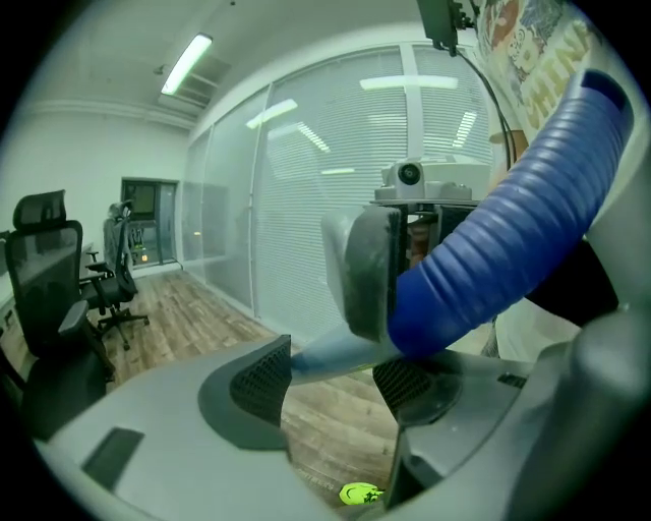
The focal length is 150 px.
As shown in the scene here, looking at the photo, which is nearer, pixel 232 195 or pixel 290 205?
pixel 290 205

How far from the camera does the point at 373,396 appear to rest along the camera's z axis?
815 millimetres

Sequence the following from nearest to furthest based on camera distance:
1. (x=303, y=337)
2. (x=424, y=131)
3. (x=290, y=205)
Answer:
(x=424, y=131)
(x=290, y=205)
(x=303, y=337)

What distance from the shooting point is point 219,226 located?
5.118 ft

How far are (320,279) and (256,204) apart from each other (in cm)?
87.3

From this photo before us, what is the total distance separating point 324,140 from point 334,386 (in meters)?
1.676

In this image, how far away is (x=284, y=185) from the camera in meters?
1.072

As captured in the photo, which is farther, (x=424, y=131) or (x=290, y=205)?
(x=290, y=205)

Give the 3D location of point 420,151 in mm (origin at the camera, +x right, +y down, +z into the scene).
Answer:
(479, -586, 646)

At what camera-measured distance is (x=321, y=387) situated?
0.873 meters

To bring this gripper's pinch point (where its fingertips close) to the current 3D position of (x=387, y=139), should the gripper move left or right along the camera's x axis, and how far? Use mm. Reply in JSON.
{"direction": "right", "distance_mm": 314}

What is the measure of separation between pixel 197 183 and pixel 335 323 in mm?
2743

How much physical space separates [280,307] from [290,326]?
18.7 cm

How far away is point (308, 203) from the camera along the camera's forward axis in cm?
100.3

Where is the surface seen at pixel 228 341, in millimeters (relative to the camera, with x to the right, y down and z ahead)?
(-917, 724, 1135)

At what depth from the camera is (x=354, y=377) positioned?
97.3cm

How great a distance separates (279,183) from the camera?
42.90 inches

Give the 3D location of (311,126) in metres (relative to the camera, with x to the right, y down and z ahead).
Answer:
(-0.136, -0.969, 0.895)

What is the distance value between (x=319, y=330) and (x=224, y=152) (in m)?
2.184

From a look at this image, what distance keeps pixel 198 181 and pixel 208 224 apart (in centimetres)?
81.3

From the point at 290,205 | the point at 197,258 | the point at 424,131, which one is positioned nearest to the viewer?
the point at 424,131

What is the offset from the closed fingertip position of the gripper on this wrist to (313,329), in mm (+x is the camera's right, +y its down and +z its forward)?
(-142, 493, 1050)

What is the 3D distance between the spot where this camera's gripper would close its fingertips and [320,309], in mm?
1034

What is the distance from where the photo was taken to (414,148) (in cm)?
65.7

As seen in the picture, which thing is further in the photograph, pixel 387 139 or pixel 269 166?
pixel 269 166

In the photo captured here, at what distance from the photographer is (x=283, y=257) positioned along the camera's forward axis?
3.863ft

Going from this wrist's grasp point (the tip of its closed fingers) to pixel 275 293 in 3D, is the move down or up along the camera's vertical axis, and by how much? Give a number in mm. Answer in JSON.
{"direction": "down", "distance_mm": 235}
